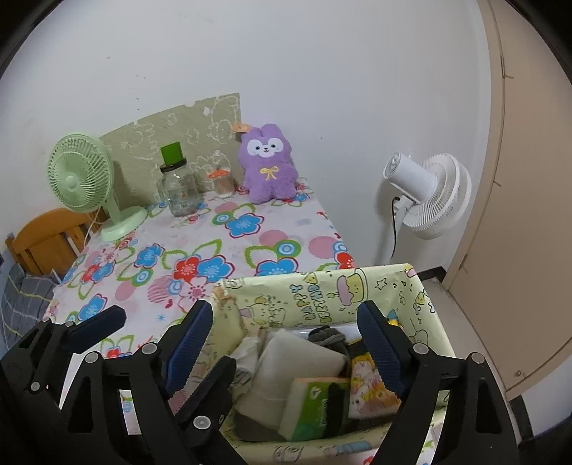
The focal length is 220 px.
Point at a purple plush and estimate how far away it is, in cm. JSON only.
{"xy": [271, 175], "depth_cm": 50.4}
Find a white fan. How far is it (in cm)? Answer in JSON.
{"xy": [435, 187], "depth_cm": 50.9}
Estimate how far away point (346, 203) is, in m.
0.744
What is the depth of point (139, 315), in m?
0.284
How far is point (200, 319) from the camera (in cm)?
9.5
